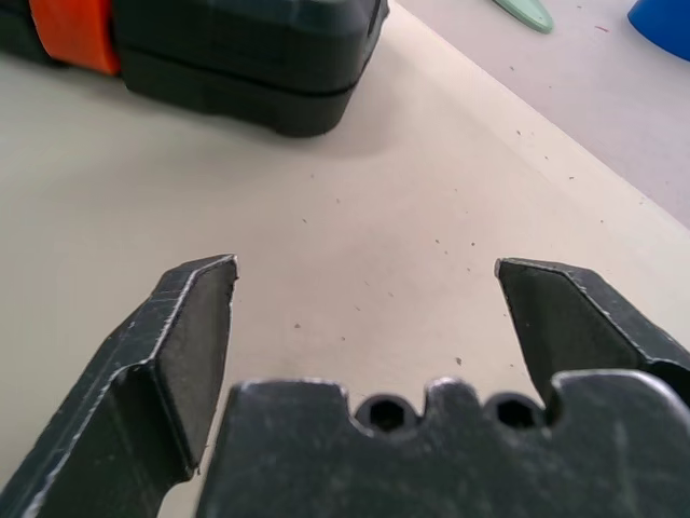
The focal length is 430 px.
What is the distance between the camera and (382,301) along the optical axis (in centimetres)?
16.6

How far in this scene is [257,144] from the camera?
0.650 feet

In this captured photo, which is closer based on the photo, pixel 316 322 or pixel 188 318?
pixel 188 318

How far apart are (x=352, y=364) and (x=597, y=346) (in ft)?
0.30

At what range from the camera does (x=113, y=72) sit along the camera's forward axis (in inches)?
7.25

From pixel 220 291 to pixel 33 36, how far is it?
0.17 m

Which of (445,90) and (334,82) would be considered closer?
(334,82)

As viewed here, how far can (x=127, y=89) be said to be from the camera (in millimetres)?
190

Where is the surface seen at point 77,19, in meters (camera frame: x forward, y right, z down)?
(0.167, -0.105, -0.094)

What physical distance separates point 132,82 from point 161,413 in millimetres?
173

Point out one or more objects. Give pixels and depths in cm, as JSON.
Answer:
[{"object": "case", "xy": [238, 55], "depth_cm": 17.3}]

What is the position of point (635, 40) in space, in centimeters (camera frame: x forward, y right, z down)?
(45.6, 31.7, -23.3)

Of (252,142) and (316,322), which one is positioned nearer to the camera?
(316,322)

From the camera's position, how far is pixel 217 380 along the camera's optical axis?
84 millimetres

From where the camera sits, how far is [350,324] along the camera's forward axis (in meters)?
0.16

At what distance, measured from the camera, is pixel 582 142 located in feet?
0.98

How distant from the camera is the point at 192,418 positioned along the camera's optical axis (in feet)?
0.23
